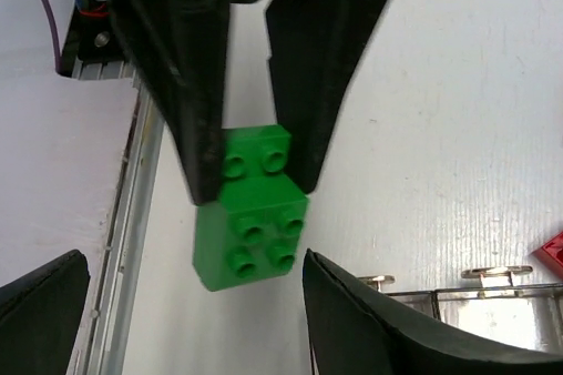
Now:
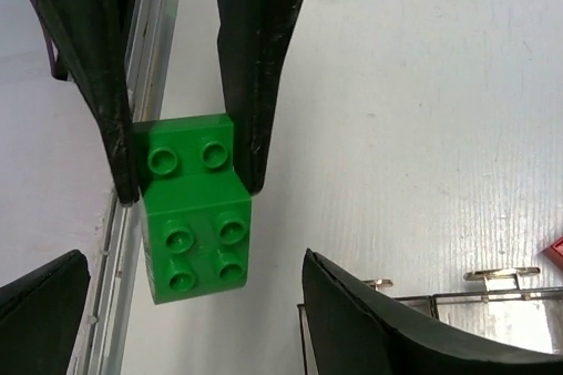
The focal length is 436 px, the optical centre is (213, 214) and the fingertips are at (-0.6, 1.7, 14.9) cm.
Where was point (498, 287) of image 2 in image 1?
[493, 284]
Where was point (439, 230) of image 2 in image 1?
[436, 231]
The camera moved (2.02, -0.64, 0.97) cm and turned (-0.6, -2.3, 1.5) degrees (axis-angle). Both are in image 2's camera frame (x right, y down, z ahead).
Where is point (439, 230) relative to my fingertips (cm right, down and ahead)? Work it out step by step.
Same point in image 1: (436, 231)
Lens distortion: small
Without the rotation = (436, 231) rotated by (0.6, 2.3, -1.5) degrees = (459, 221)
Shift in x = 459 - 439 = 20 px
Pixels from centre = 459 - 213 = 246 px
Depth = (focal length × move right - pixels from centre × move ahead) / shift = (436 × 2.02 - 246 × 0.97) / 20 = (880.72 - 238.62) / 20 = 642.1 / 20 = 32.1 cm
Right of the camera ≈ 16.8 cm
Down from the camera ≈ 1.2 cm
From the fingertips = (right, down, depth) - fingertips = (16.8, 1.2, 32.1) - (-0.6, 1.7, 14.9) = (17.4, -0.5, 17.2) cm
Between the fingers? no
